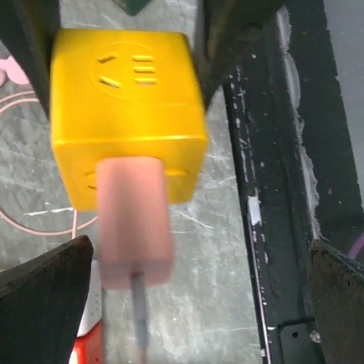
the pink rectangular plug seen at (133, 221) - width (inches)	1.0
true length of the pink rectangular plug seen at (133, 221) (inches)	1.7
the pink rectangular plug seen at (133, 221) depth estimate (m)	0.130
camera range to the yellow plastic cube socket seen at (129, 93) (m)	0.140
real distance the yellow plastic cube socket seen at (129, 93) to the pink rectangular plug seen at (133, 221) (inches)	2.0
